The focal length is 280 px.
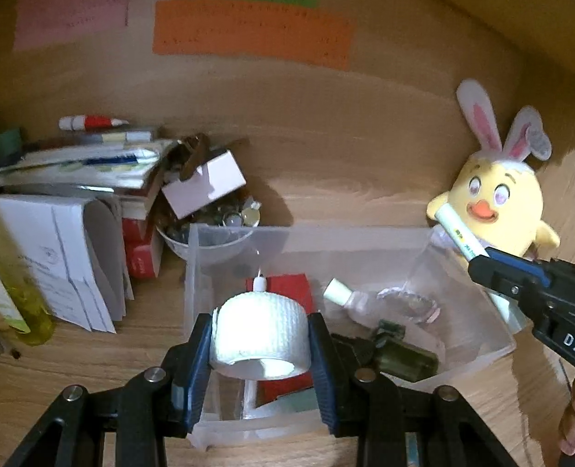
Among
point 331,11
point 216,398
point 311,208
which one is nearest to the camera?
point 216,398

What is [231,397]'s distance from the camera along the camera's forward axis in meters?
0.186

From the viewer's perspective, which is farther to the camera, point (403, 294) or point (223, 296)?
point (403, 294)

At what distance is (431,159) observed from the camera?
369 mm

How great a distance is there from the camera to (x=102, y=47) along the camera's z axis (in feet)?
0.643

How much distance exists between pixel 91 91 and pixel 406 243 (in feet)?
1.234

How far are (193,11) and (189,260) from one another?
0.792ft

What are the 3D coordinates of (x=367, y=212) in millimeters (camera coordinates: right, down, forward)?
(116, -31, 401)

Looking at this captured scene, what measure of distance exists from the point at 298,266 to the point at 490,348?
0.205m

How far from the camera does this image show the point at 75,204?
13.7 cm

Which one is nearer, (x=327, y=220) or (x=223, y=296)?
(x=223, y=296)

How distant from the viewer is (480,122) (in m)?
0.308

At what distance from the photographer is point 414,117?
32.5cm

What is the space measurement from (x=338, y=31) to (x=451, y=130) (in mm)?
217

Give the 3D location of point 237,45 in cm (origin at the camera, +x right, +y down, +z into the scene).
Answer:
(-4.6, -19.1, 23.8)

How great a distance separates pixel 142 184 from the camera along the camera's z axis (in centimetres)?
16.8

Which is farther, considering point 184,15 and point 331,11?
point 331,11

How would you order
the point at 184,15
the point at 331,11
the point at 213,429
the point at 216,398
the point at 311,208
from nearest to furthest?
the point at 213,429
the point at 216,398
the point at 184,15
the point at 331,11
the point at 311,208

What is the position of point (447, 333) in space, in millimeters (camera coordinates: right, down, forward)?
(172, 102, 251)

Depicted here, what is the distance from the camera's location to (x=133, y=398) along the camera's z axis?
60 mm

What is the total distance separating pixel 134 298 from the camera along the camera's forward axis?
242mm

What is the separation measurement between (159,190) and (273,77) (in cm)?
16.5

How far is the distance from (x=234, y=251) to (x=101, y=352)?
5.99 inches
